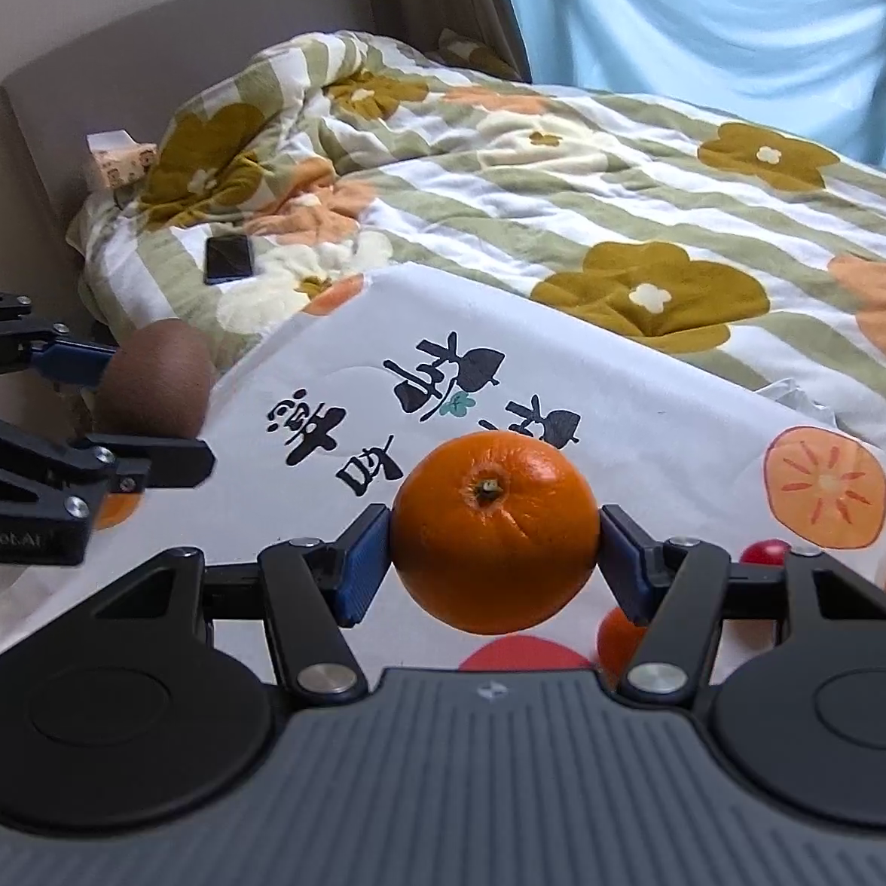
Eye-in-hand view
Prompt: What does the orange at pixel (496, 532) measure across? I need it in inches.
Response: 1.9

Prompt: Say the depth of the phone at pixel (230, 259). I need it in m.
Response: 0.806

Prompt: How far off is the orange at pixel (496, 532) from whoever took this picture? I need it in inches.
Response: 4.8

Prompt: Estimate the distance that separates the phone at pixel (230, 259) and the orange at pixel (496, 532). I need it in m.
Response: 0.830

